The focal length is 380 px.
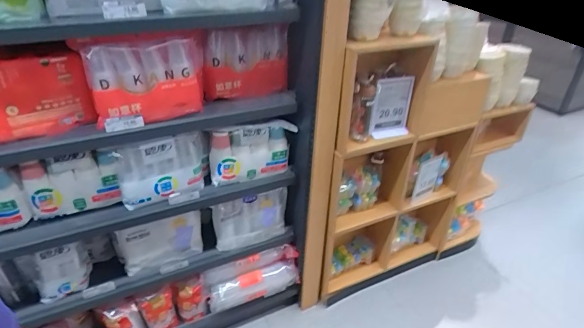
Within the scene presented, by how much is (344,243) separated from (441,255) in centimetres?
52.3

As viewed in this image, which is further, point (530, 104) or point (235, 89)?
point (530, 104)

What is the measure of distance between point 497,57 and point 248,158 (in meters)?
1.002

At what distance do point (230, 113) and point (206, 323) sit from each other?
92.9 centimetres

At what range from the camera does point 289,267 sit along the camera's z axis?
163.5 cm

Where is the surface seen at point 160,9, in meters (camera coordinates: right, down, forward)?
(-0.369, -0.434, 1.063)

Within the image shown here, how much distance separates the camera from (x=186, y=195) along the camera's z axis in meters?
1.299

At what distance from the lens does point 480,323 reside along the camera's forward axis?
1754 mm

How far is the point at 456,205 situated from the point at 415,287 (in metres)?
0.449

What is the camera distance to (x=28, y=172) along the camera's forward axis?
1.140m

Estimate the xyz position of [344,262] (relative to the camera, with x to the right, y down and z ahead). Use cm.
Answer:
(25.5, 47.5, 183.4)

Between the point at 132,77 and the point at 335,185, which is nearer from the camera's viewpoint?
the point at 132,77

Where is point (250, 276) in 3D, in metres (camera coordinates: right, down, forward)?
(-0.174, 0.468, 1.575)

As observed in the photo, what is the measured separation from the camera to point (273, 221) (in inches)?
61.94

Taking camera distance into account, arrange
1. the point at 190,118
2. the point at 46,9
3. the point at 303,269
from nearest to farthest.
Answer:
the point at 46,9
the point at 190,118
the point at 303,269

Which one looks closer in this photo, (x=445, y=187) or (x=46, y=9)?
(x=46, y=9)

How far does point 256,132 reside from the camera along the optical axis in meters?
1.342

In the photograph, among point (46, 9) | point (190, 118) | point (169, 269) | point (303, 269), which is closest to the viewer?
point (46, 9)

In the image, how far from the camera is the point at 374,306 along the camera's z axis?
177.4 cm

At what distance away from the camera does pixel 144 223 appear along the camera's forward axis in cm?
130.8

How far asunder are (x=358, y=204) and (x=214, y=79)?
783 millimetres

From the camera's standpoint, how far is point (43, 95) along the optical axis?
1027 mm

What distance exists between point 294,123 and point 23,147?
32.48 inches
